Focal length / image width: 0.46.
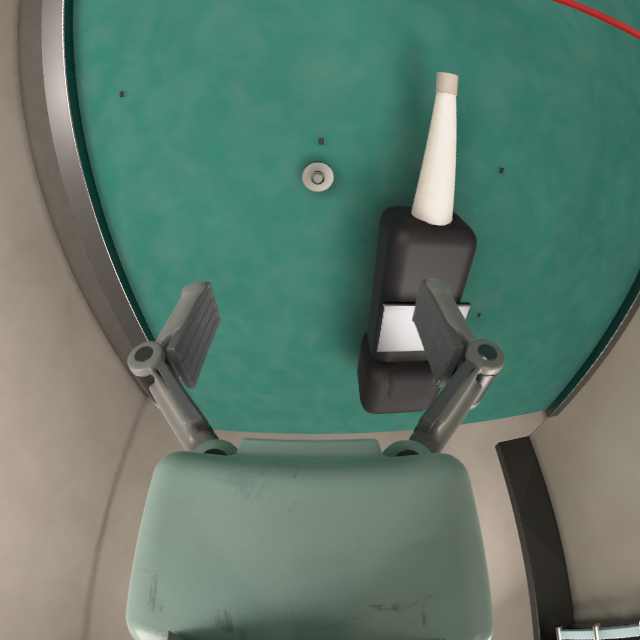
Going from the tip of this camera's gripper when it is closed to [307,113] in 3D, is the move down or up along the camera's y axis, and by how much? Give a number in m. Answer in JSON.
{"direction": "up", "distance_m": 0.221}

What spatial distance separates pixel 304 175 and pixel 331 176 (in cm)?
3.1

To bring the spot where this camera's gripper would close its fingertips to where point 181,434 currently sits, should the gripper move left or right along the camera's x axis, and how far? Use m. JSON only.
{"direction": "left", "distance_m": 0.040}

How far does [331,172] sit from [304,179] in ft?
0.106

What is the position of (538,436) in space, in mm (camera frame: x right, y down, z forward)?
(898, 479, 899)

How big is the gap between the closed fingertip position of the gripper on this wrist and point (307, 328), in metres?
0.348

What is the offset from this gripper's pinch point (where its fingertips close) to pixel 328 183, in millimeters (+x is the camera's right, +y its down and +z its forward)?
(12, -150, 180)

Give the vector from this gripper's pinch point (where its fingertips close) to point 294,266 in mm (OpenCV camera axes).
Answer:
(-34, -65, 270)

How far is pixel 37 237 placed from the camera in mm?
936

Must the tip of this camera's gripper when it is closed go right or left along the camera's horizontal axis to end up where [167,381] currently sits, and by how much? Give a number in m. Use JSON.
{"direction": "left", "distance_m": 0.047}

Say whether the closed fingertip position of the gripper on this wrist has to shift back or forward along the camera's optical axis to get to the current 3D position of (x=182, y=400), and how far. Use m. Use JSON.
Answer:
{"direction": "back", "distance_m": 0.057}

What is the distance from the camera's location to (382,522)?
0.043 metres

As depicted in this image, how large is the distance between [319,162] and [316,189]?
3.4 cm

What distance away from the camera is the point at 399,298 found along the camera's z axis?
0.331m

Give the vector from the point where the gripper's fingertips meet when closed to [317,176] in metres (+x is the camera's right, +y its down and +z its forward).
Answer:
(-0.001, -0.152, 0.167)

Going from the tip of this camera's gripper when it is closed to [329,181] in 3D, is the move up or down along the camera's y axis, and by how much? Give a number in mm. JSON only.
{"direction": "up", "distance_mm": 152}

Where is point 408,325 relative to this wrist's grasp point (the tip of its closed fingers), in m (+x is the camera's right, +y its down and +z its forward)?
(0.110, 0.016, 0.208)

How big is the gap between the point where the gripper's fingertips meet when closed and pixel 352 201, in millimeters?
252

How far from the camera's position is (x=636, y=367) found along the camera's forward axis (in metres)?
0.464

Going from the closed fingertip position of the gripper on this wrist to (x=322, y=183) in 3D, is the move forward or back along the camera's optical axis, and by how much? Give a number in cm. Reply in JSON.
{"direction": "forward", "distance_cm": 18.0}
